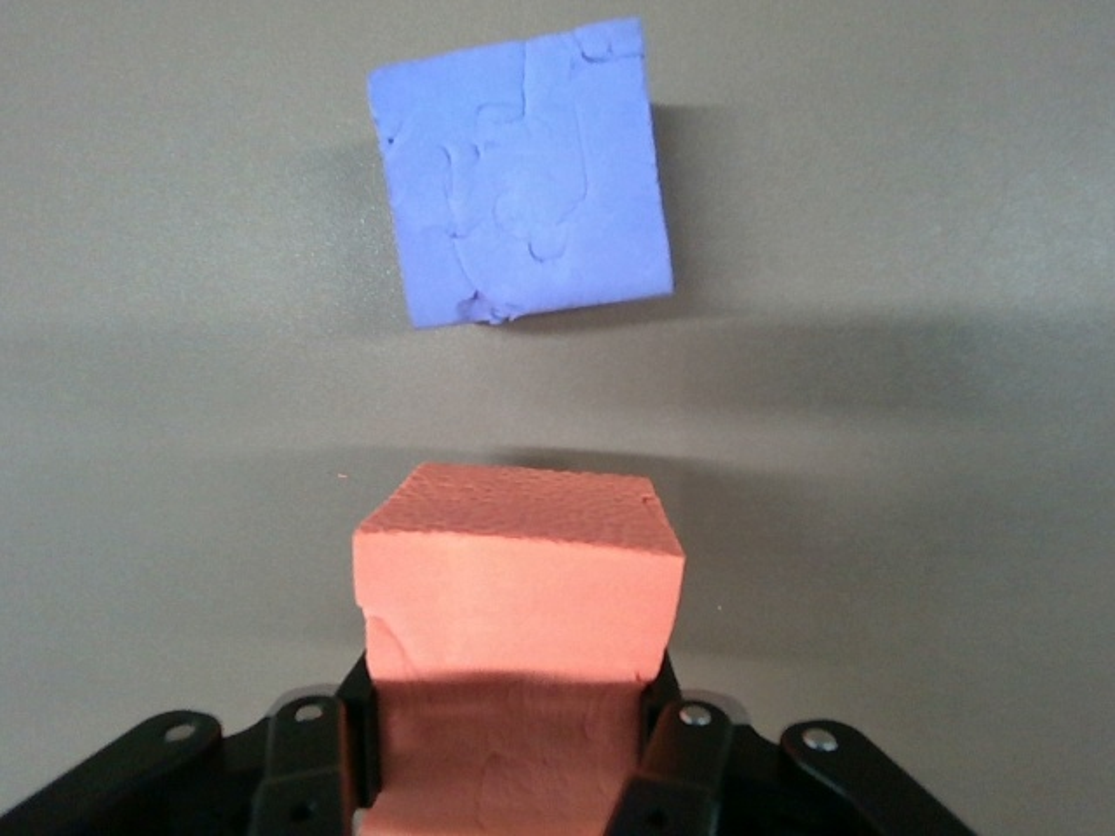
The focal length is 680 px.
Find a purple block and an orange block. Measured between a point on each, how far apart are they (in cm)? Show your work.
Purple block: at (523, 171), depth ≈ 14.9 cm
Orange block: at (518, 601), depth ≈ 12.6 cm
Offset across the image ≈ 8.9 cm
Depth offset = 14.9 - 12.6 = 2.3 cm
Distance = √(offset across the image² + depth offset²) = √(8.9² + 2.3²) = 9.2 cm
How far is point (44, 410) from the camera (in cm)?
23.4
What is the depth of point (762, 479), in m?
0.216
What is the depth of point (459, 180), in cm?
15.0
